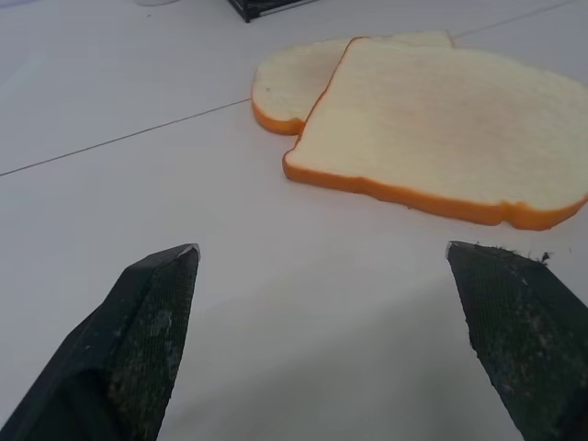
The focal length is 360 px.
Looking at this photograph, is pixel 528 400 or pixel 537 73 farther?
pixel 537 73

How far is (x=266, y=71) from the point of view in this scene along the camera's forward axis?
0.843 feet

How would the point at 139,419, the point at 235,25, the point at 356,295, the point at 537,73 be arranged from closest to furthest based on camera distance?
the point at 139,419 < the point at 356,295 < the point at 537,73 < the point at 235,25

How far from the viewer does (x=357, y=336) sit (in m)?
0.130

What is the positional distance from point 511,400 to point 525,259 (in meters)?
0.028

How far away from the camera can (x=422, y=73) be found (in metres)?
0.226

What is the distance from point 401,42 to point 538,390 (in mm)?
258

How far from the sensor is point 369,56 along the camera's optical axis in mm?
240

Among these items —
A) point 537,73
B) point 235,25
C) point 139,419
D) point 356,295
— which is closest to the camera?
point 139,419

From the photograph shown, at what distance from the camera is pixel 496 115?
19.8 cm

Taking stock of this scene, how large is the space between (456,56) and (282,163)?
5.51 inches

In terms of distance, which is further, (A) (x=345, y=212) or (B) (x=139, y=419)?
(A) (x=345, y=212)

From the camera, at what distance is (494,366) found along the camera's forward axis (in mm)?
78

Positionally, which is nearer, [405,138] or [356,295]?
[356,295]

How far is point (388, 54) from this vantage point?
0.239 meters

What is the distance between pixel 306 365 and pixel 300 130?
0.466ft

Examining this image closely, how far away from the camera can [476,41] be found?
27.6 centimetres

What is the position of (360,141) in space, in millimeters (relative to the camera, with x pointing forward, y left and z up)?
(194, -36, 45)

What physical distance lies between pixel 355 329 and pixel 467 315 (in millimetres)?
50

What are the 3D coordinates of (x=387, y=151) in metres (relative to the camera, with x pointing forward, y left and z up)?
(0.187, -0.048, 0.038)

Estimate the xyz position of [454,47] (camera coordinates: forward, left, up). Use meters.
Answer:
(0.276, -0.123, 0.137)

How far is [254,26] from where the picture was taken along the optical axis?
34.6 cm

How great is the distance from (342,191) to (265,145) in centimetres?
6.2
